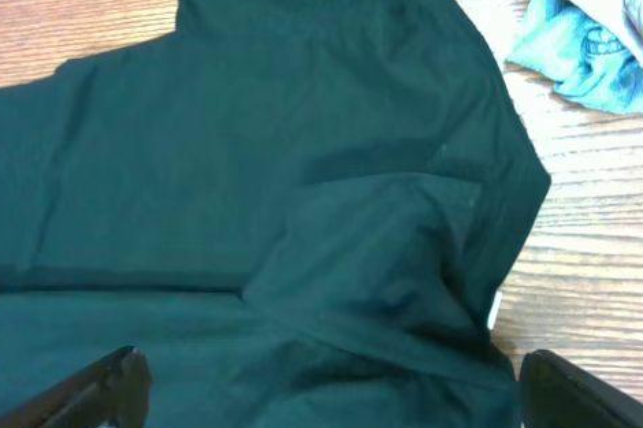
the folded shoulder cloth at (376, 268) distance (gripper tips) - 20 cm
TCP to the white tag at (495, 308) along tool axis - 18 cm
the white tag at (495, 308) lateral side - right
